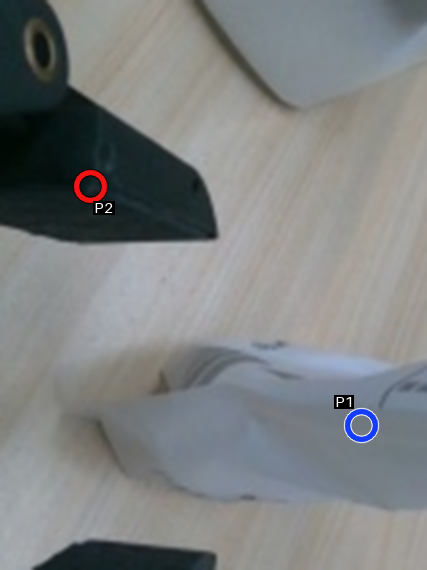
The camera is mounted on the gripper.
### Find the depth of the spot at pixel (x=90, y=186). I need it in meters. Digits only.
0.071

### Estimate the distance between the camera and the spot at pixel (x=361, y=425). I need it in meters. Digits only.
0.104

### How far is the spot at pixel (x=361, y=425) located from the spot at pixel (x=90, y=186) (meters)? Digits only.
0.058

